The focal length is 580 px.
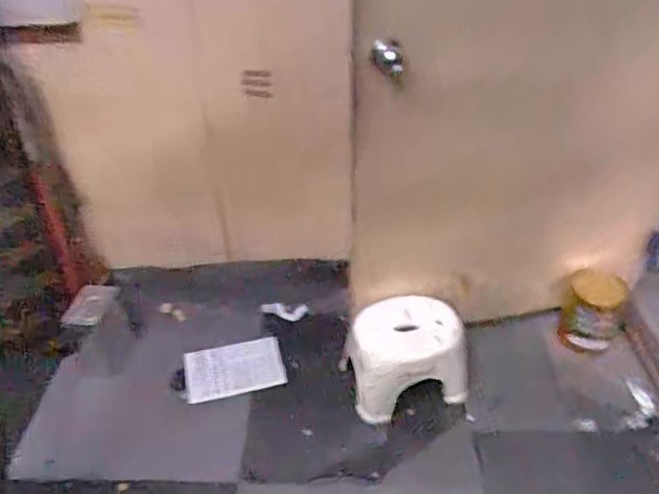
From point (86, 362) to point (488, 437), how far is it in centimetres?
119.9

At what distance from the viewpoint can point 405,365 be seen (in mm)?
1523

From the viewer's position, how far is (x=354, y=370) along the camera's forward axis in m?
1.587

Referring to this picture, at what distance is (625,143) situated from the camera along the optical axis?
1531 mm

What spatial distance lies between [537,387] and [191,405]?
102.1 cm

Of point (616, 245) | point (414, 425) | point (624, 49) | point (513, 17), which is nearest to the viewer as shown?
point (513, 17)

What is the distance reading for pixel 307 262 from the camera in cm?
186.8

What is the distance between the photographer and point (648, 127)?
150.9cm

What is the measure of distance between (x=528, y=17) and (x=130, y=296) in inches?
56.30

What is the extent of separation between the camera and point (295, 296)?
1912mm

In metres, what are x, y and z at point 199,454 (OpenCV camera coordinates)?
(-0.360, 0.574, 1.605)

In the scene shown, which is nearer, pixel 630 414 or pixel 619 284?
pixel 630 414

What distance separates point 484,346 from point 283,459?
0.710 m

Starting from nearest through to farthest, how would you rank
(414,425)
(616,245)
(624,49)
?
(624,49) < (414,425) < (616,245)

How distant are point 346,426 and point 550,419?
23.22 inches

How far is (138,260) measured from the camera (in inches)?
78.50

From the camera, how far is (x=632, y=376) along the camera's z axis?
164.1cm

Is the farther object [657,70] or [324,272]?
[324,272]

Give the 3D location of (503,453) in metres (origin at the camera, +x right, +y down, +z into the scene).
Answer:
(0.486, 0.577, 1.628)

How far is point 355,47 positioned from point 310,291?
3.316ft

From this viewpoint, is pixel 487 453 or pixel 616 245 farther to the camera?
pixel 616 245

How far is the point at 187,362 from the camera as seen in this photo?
1696mm

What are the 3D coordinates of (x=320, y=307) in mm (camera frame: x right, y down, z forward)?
(-30, 200, 1918)
